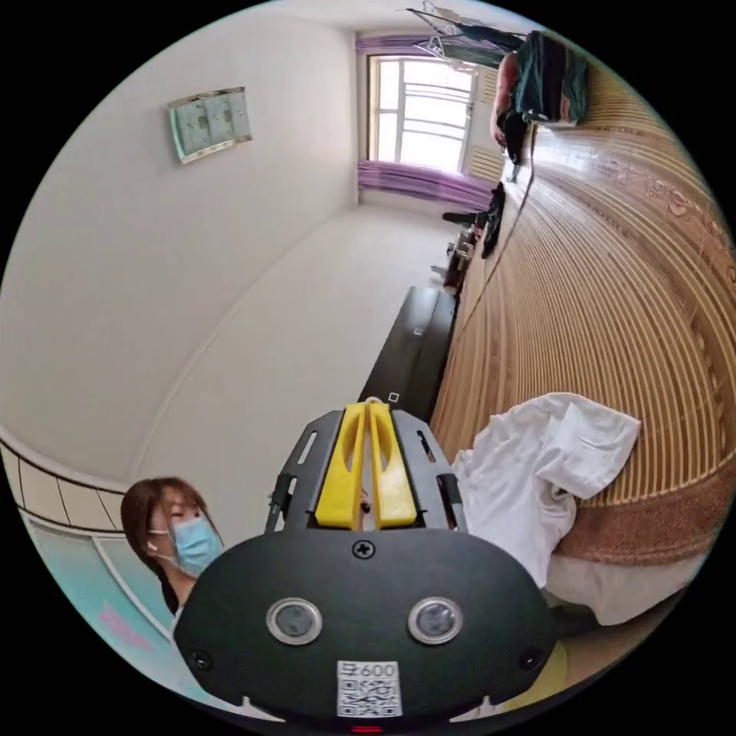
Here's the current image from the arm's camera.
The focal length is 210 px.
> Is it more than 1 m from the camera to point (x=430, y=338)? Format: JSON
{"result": true}
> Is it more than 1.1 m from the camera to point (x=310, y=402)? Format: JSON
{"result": true}
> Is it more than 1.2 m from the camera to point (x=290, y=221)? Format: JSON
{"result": true}
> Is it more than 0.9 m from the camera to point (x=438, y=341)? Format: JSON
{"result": true}
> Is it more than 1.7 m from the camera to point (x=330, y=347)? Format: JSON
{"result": true}
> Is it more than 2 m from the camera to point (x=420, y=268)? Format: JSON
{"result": true}
